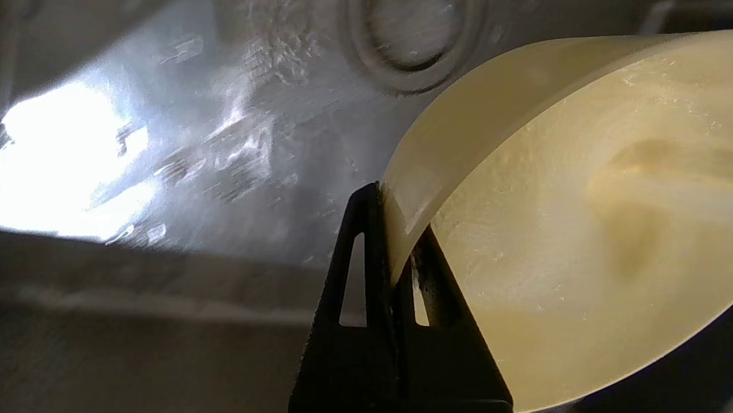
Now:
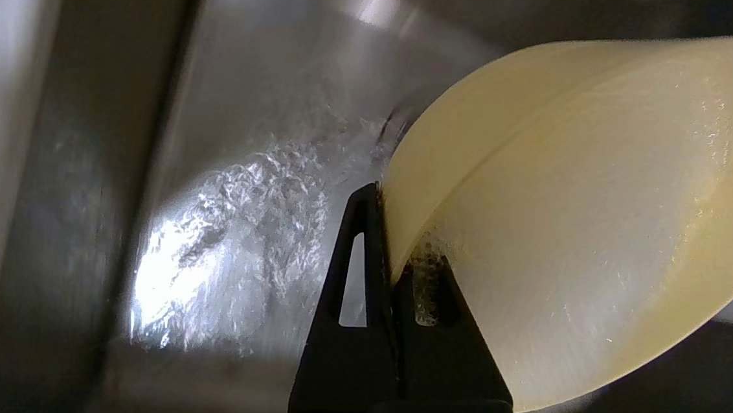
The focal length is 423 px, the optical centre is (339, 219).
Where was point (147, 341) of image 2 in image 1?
[17, 235]
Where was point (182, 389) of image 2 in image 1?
[73, 294]
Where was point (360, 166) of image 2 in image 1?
[315, 14]
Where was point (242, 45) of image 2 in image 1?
out of view
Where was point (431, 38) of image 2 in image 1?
out of view
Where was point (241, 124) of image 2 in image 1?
out of view
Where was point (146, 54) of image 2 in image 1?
out of view
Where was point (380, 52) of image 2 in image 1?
out of view
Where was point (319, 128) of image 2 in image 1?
out of view
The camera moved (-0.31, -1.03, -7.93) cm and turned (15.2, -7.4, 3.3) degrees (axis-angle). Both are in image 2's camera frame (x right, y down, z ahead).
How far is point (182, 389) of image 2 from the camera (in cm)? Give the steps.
Match in image 1: (73, 294)
Lens distortion: small
Without the rotation = (73, 294) rotated by (-15.2, 7.4, -3.3) degrees = (133, 423)
Parallax in x = 133 - 182 = -49 px
Pixels from centre = 133 - 339 = -206 px
Depth = (focal length * move right - pixels from centre * move ahead) / parallax = (423 * (-0.31) - (-206) * (-7.93)) / (-49) = (-131.13 - 1633.58) / (-49) = -1764.71 / (-49) = 36.0 cm
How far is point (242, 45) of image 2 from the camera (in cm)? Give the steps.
Match in image 1: out of view, so can't triangulate
Depth ~ 33.8 cm
